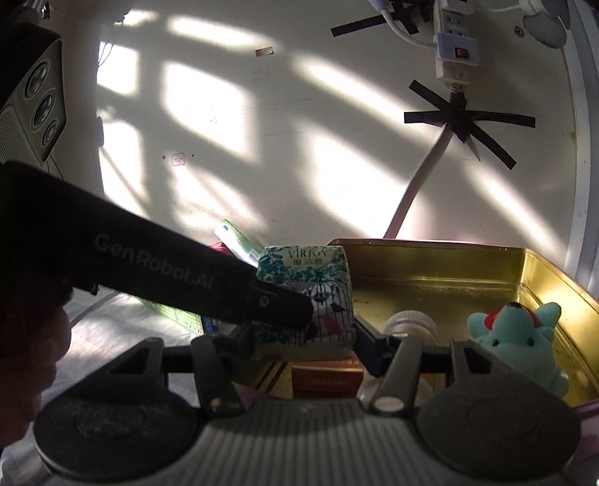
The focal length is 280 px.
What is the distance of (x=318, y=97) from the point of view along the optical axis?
38.2 centimetres

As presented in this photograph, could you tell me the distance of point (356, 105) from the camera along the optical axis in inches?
14.74

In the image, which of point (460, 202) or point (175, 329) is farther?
point (460, 202)

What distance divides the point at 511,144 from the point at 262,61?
42.8 centimetres

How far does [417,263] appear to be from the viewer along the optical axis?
1.232 feet

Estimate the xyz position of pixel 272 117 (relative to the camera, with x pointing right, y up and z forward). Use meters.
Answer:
(-0.056, 0.228, 0.411)

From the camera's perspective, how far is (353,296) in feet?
1.184

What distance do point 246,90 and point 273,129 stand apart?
9.0cm

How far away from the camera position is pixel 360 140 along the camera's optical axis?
392mm

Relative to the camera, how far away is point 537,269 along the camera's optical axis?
0.281 metres

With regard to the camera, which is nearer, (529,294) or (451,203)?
(529,294)

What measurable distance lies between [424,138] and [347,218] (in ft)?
0.588

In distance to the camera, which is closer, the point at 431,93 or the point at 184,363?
the point at 184,363

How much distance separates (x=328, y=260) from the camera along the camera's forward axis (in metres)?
0.157

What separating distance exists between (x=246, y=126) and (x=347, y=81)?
18.3 centimetres

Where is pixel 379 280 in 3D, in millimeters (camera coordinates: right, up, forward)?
(107, -33, 398)

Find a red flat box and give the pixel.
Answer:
(325, 375)

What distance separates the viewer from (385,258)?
38.7cm
